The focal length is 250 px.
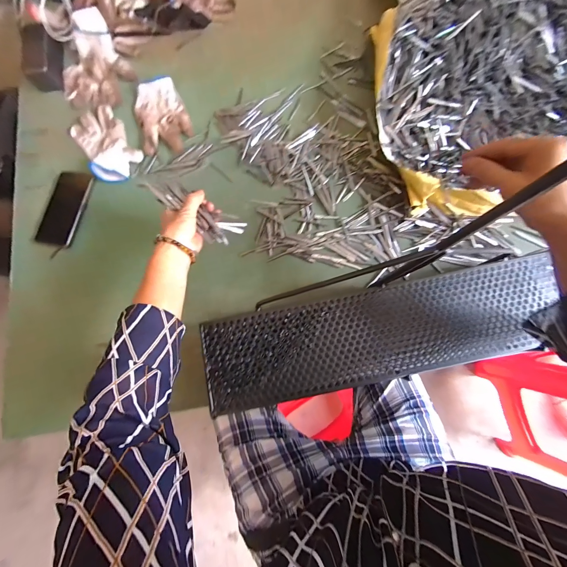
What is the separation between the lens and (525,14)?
1.630 ft

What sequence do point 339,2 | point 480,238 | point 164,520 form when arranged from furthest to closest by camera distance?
point 339,2 > point 480,238 > point 164,520

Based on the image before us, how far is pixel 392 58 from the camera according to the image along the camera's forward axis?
1.660ft

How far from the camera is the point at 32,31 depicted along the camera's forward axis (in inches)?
22.23

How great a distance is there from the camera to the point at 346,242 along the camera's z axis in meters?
0.487

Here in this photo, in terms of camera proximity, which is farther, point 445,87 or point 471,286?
point 445,87

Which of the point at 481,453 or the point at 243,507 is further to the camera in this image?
the point at 481,453

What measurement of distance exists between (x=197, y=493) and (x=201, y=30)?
1488 millimetres

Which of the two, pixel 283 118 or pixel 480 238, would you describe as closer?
pixel 480 238

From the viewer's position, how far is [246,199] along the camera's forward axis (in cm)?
52.3

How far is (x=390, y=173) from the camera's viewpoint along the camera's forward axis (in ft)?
1.725

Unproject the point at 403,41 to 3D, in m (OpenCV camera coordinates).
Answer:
(0.237, -0.478, 0.498)

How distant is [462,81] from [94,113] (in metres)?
0.781

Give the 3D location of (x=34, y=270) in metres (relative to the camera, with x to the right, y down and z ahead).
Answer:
(-0.490, -0.026, 0.497)

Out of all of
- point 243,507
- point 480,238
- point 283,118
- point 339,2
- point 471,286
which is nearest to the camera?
point 471,286

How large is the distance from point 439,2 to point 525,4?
0.171 m

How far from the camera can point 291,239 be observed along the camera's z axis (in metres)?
0.495

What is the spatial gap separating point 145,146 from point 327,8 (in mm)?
574

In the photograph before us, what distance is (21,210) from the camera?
51.3 cm

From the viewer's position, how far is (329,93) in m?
0.574

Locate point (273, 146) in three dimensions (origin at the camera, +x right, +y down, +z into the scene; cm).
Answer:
(-2.1, -29.3, 54.0)

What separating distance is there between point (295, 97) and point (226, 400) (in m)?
0.636

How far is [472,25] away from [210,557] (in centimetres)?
169.4
